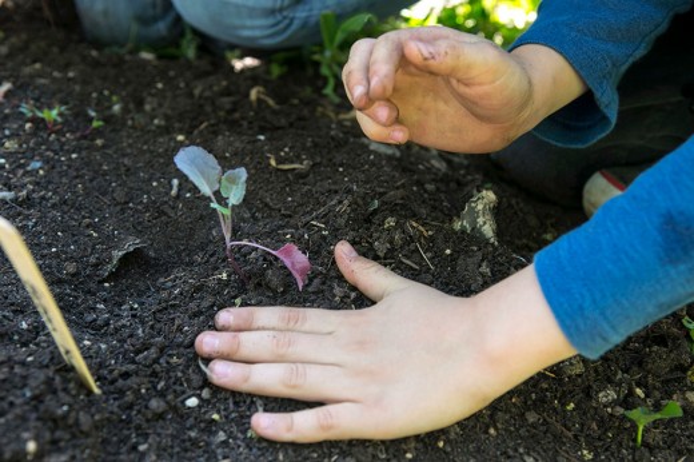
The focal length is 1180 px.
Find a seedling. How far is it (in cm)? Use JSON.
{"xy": [232, 196], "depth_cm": 62.3}
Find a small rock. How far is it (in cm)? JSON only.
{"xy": [479, 216], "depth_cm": 69.5}
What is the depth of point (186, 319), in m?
0.617
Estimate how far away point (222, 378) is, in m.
0.586
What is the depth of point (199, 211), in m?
0.714
